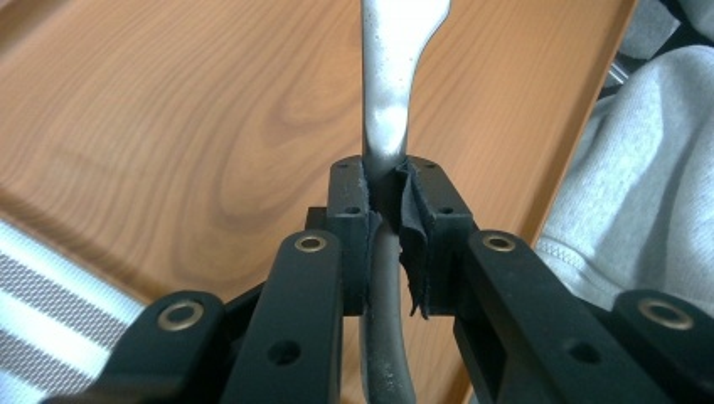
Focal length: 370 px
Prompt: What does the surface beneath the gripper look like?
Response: It is a brown, wood-grained surface with raised edges, like a tray.

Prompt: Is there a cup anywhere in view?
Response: No, there is no cup in view.

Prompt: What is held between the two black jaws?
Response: A silvery metal utensil

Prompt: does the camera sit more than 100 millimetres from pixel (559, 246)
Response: Yep.

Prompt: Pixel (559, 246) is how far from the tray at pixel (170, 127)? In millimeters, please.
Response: 231 millimetres.

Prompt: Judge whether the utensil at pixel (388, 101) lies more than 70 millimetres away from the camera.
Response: Yep.

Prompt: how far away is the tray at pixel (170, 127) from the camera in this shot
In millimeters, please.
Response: 170 millimetres.

